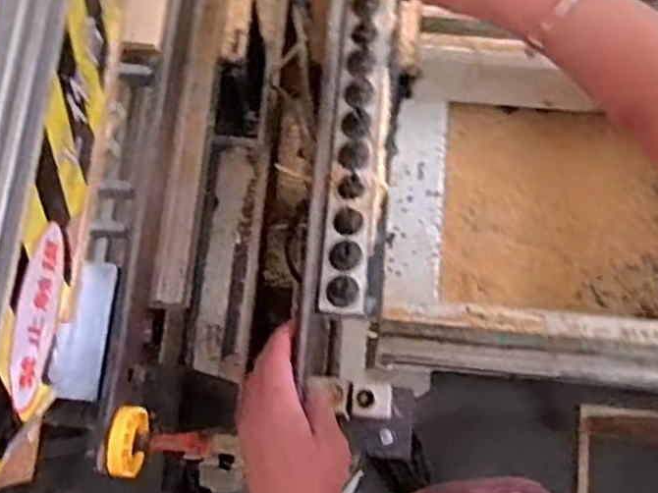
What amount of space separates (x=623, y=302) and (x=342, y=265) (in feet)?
3.258

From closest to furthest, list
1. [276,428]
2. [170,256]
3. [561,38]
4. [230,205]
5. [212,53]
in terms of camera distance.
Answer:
[561,38] < [276,428] < [170,256] < [212,53] < [230,205]

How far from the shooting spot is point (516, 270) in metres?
1.414

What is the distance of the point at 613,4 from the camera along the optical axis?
390mm

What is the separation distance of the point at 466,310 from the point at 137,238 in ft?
2.389

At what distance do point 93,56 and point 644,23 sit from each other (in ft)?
1.051

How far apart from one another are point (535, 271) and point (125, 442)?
3.480ft

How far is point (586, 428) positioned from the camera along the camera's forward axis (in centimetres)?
118.6

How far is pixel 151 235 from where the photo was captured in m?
0.566

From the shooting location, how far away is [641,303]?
144.1 centimetres

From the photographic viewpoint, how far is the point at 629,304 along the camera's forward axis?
1.446 m

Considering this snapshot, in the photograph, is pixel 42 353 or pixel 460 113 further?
pixel 460 113

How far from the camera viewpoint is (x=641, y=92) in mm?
386

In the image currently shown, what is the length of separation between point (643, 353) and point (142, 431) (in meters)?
0.885

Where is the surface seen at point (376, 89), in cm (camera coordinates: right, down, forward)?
(4.6, -15.0, 68.5)

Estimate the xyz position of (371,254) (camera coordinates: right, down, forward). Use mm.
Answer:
(40, 8, 673)

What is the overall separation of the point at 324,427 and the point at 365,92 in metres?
0.328

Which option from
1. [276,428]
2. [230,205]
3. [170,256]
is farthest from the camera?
[230,205]

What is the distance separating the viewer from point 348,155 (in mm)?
652

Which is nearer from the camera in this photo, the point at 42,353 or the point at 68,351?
the point at 42,353

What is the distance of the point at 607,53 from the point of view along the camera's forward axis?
39.2cm

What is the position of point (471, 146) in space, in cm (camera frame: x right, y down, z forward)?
(28.8, -20.1, 145.3)

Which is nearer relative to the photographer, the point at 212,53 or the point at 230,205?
the point at 212,53
